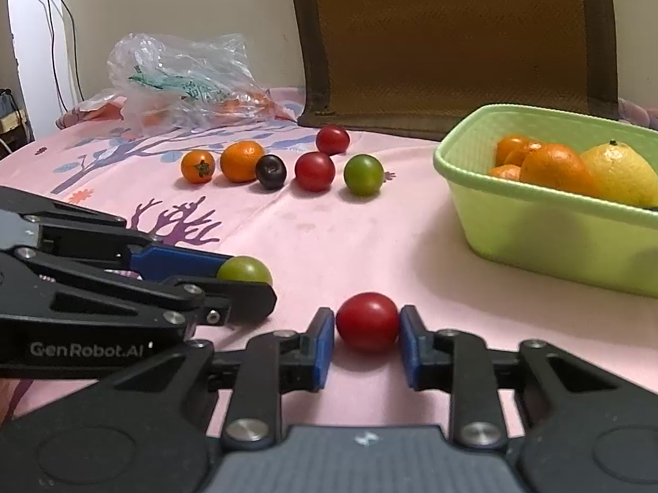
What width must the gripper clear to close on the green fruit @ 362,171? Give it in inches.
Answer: 1.1 inches.
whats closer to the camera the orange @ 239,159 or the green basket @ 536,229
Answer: The green basket.
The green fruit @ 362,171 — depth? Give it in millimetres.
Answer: 275 millimetres.
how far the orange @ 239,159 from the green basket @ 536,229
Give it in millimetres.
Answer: 232 millimetres.
